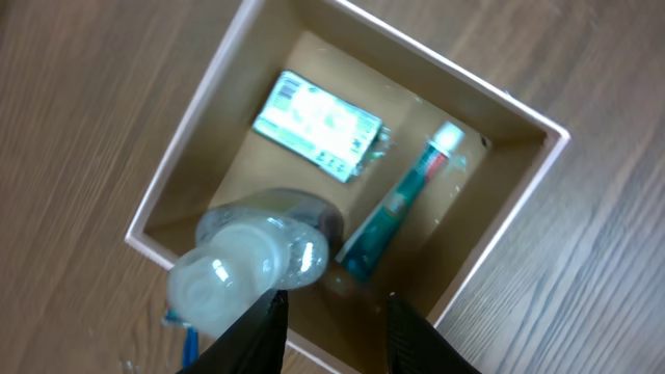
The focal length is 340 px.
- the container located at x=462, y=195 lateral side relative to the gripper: right
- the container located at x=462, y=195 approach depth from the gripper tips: 0.172 m
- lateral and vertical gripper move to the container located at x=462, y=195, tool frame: 0.104 m to the right, 0.053 m down
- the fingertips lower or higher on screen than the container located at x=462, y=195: lower
